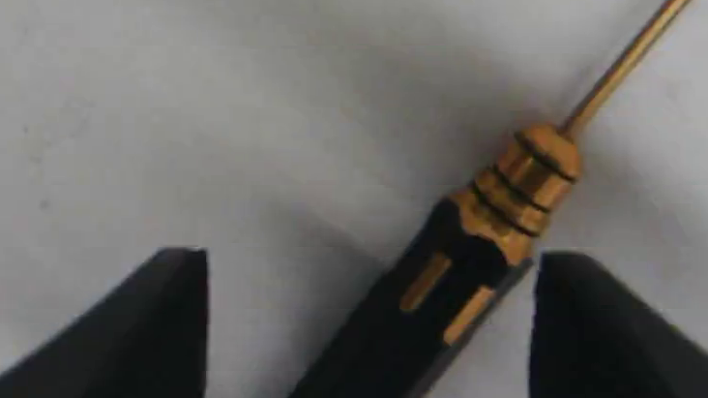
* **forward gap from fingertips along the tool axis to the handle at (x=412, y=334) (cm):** 1.7
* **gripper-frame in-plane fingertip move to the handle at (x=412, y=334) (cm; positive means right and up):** +0.7, -1.5
